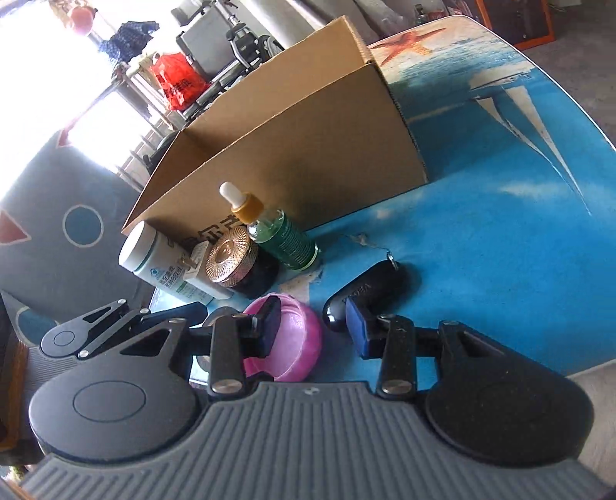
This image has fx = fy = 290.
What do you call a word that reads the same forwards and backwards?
A palindrome
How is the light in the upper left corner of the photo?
Very bright and overexposed
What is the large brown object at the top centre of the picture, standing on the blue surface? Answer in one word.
Box
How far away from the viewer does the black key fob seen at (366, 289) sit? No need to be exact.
It's 17 centimeters away.
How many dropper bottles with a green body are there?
There is one green dropper bottle.
